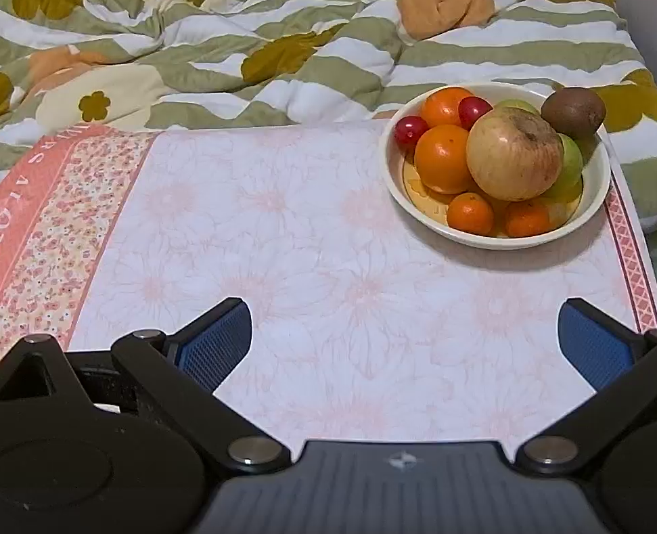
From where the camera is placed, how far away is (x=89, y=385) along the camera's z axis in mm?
90

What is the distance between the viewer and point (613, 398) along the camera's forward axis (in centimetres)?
6.7

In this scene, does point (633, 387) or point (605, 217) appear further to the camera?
point (605, 217)

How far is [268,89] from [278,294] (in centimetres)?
48.9

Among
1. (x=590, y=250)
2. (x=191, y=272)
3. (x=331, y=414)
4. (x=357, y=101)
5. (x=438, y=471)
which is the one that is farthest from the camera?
(x=357, y=101)

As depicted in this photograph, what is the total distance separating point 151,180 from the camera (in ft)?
1.599

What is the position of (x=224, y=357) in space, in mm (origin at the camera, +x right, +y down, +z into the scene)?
(-25, 22, 119)

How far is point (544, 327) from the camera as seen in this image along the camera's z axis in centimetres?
34.2

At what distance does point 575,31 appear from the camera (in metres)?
0.818

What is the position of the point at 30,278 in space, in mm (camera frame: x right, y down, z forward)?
(-293, 23, 434)

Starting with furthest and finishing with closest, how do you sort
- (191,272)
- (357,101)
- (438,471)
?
(357,101) > (191,272) > (438,471)

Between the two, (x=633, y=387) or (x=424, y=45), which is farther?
(x=424, y=45)

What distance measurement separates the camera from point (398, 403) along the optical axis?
1.085 feet

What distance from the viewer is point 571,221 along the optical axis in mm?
377

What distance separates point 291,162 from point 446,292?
0.199 meters

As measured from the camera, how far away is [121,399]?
0.303 feet

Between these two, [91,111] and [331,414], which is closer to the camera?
[331,414]

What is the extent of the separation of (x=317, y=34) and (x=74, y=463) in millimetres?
1001

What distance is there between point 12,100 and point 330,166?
0.916 metres

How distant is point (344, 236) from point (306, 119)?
39.5 centimetres

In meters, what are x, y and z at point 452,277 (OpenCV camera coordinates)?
(0.094, 0.009, 0.379)

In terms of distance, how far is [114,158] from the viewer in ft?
1.687

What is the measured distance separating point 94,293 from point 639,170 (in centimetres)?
62.8
